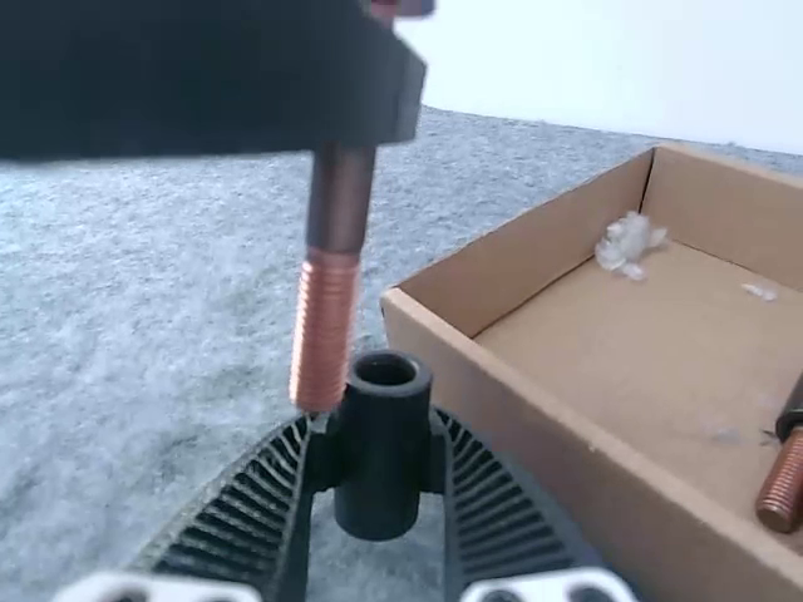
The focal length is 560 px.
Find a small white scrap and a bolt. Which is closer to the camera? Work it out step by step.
Small white scrap: at (631, 235), depth ≈ 23.3 cm
Bolt: at (779, 501), depth ≈ 13.8 cm
Compare the depths: 13.8 < 23.3
Closer: bolt
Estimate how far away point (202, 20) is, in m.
0.04
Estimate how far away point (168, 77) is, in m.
0.04
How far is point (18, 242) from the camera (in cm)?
28.6
